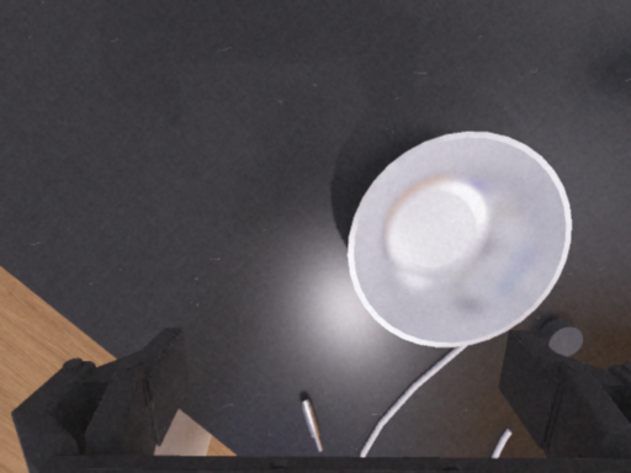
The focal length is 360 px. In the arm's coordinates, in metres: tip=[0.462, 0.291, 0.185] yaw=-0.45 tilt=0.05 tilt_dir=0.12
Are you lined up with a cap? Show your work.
Cap: pixel (561, 336)
Going straight down, the gripper lands at: (321, 239)
Gap right in the picture ≈ 0.183 m
Gap up in the picture ≈ -0.076 m
Picture right, in the arm's axes = (cos(yaw), sin(yaw)) = (cos(-0.45), sin(-0.45)) = (0.900, -0.435)
Picture up, in the arm's axes = (-sin(yaw), cos(yaw)) = (0.435, 0.900)
Move = gap right * picture right + gap up * picture up = 0.183 * (0.900, -0.435) + (-0.076) * (0.435, 0.900) = (0.132, -0.148) m
Target = tip + move = (0.462, 0.291) + (0.132, -0.148) = (0.594, 0.143) m
Distance to move = sqrt(0.132^2 + (-0.148)^2) = 0.198 m
Lined up (within 0.02 m)? 0.198 >= 0.02, so no
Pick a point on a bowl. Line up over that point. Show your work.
Bowl: pixel (460, 239)
Going straight down, the gripper lands at: (321, 239)
Gap right in the picture ≈ 0.100 m
Gap up in the picture ≈ 0.000 m
Picture right, in the arm's axes = (cos(yaw), sin(yaw)) = (cos(-0.45), sin(-0.45)) = (0.900, -0.435)
Picture up, in the arm's axes = (-sin(yaw), cos(yaw)) = (0.435, 0.900)
Move = gap right * picture right + gap up * picture up = 0.100 * (0.900, -0.435) + 0.000 * (0.435, 0.900) = (0.090, -0.044) m
Target = tip + move = (0.462, 0.291) + (0.090, -0.044) = (0.552, 0.247) m
Distance to move = sqrt(0.090^2 + (-0.044)^2) = 0.100 m
Lined up already (within 0.02 m)? 0.100 >= 0.02, so no
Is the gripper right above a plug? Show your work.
Plug: pixel (311, 420)
Going straight down, the gripper lands at: (321, 239)
Gap right in the picture ≈ -0.008 m
Gap up in the picture ≈ -0.149 m
Picture right, in the arm's axes = (cos(yaw), sin(yaw)) = (cos(-0.45), sin(-0.45)) = (0.900, -0.435)
Picture up, in the arm's axes = (-sin(yaw), cos(yaw)) = (0.435, 0.900)
Move = gap right * picture right + gap up * picture up = -0.008 * (0.900, -0.435) + (-0.149) * (0.435, 0.900) = (-0.072, -0.131) m
Target = tip + move = (0.462, 0.291) + (-0.072, -0.131) = (0.390, 0.160) m
Distance to move = sqrt((-0.072)^2 + (-0.131)^2) = 0.149 m
Lined up (within 0.02 m)? 0.149 >= 0.02, so no
